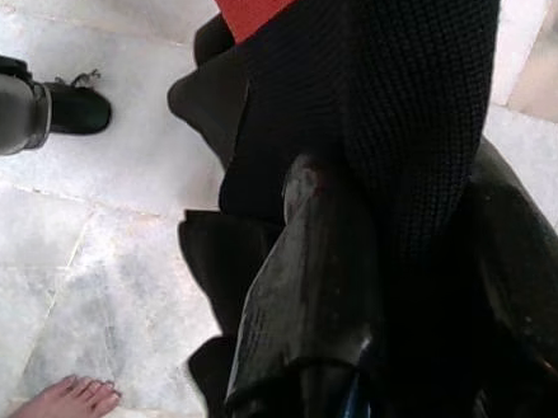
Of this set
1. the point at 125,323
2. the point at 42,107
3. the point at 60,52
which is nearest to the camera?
the point at 42,107

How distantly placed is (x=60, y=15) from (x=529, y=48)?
0.76 m

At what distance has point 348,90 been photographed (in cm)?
6.7

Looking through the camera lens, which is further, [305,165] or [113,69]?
[113,69]

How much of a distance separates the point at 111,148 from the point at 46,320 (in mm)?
279

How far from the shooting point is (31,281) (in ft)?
2.57

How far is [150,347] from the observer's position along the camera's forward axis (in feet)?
2.76

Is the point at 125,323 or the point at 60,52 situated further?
the point at 125,323

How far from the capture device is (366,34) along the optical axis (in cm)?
6.1

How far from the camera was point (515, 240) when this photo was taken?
5.8 cm

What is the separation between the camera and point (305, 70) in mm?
93

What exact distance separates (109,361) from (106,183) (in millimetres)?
283

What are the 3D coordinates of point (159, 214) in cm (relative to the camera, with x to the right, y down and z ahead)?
(-18.0, 0.6, 79.4)

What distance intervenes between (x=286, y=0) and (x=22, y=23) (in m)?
0.72

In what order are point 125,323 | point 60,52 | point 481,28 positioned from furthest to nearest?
point 125,323 > point 60,52 > point 481,28

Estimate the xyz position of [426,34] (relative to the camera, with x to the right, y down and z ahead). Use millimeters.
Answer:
(17, -21, 58)

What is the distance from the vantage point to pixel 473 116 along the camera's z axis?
6.1cm

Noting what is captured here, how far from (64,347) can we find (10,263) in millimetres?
152

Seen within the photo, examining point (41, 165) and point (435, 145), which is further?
point (41, 165)

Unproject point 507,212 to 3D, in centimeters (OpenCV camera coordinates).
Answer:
(2.8, 0.0, 6.1)

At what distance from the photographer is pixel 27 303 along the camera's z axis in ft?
2.59

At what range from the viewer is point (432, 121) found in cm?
6.1

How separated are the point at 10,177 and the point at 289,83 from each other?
73.7 cm
